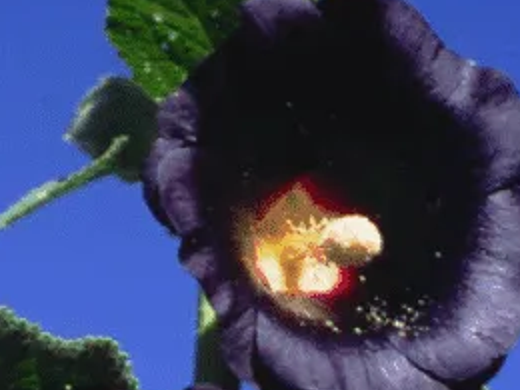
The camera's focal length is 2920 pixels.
The range from the camera to the flower center at (307,247) is 55.8 cm.
The spot at (447,101) appears at a camera distance of 56.1 cm.
Seen from the camera, the spot at (425,193) lies at a depth of 56.6 cm.
Along the camera's viewing axis, the spot at (223,287) is 52.9 cm out.
The estimated depth of the spot at (275,265) from the camera is 56.2 cm.
